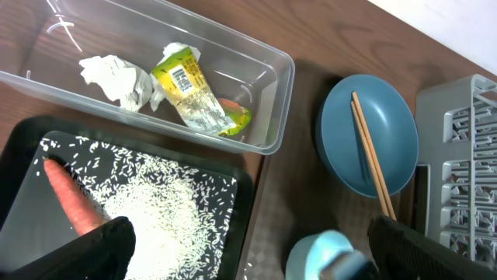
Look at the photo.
Question: In image space from the wrist cam, does the gripper go up or down toward the bowl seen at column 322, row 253?
Answer: down

Question: Which is nearer to the fingers' tips: the black tray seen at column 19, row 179 or the carrot?
Answer: the carrot

Question: Is the wrapper left or right of the gripper, and by how much in centimetres? A rough figure will do. Write numbers in words.
Answer: seven centimetres to the left

Question: Along the approach direction, how far must the gripper still advance to reach the wrapper in centimetres? A rough figure will do. Write numbers in words.
Answer: twenty-four centimetres

Question: how far left or right do the fingers have to go to be in line with the bowl
[centimetres] A rough figure will do. Write numbers in words.
Answer: nine centimetres to the right

